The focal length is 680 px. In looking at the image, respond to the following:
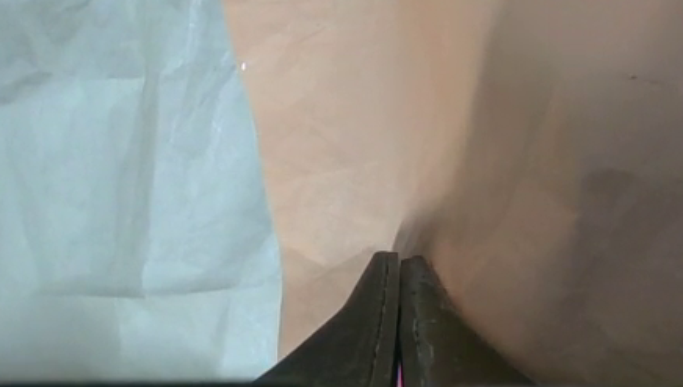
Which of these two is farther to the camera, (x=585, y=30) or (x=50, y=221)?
(x=50, y=221)

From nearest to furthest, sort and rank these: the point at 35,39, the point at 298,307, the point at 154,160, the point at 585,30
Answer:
the point at 585,30
the point at 298,307
the point at 154,160
the point at 35,39

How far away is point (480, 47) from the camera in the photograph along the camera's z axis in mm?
137

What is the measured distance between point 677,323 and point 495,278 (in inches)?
1.52

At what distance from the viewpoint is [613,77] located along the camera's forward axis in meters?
0.128

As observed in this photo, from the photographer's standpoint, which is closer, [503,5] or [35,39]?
[503,5]

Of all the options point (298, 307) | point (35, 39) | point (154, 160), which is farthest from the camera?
point (35, 39)

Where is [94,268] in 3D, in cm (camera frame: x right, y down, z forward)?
(-7.8, 2.4, 22.3)

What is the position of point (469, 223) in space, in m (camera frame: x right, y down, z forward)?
(0.028, 0.006, 0.146)

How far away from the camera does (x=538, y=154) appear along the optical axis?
137mm

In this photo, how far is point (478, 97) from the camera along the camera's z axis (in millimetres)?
140

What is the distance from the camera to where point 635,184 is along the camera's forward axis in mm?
131

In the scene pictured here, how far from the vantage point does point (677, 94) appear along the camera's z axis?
12.4cm

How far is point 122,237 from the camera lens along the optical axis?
21.2 cm

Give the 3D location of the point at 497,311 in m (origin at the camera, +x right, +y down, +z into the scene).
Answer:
(0.035, 0.026, 0.149)

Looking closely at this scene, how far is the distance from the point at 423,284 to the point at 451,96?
43 mm

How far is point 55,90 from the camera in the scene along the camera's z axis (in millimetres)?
219

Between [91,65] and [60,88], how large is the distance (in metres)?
0.017

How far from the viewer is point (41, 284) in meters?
0.241

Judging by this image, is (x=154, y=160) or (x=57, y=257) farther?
(x=57, y=257)

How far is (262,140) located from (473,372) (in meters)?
0.103

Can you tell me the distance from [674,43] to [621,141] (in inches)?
0.83

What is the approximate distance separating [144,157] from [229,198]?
3.4 centimetres
